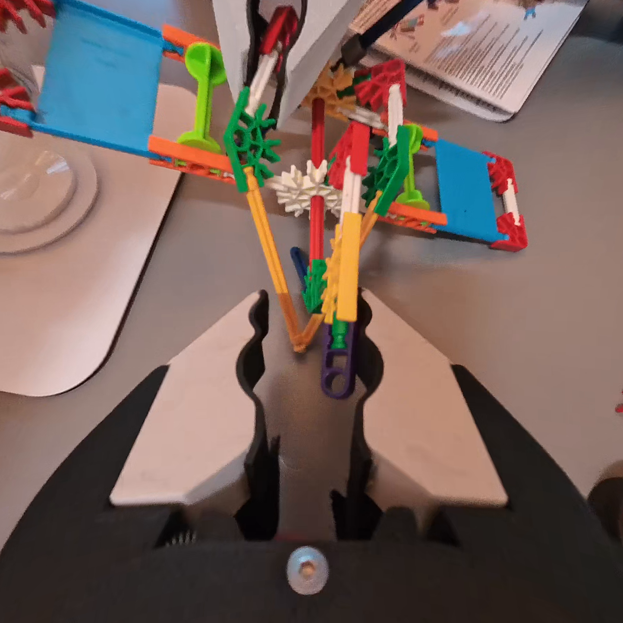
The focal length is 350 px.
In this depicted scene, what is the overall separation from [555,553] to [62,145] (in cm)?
30.2

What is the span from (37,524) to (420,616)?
62mm

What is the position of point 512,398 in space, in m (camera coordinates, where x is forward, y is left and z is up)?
(0.177, -0.103, -0.046)

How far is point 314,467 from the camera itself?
16.1 cm

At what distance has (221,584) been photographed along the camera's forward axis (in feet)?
0.150

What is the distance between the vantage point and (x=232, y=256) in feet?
0.681

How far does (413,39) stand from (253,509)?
0.327 meters

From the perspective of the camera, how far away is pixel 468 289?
0.202 metres

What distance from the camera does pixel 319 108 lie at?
17.4 centimetres

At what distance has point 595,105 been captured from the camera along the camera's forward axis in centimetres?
26.6

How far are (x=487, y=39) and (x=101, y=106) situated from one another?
0.272m

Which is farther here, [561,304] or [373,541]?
[561,304]

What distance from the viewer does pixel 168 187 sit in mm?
223

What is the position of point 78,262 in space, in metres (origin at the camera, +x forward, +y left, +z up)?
(0.200, 0.133, 0.027)

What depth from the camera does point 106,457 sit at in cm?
6.7

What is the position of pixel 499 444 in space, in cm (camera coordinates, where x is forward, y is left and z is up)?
(7.0, -3.9, -2.8)

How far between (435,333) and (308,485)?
103 mm

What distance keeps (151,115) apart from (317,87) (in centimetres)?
7.7

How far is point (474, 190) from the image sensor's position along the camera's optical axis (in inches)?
8.00
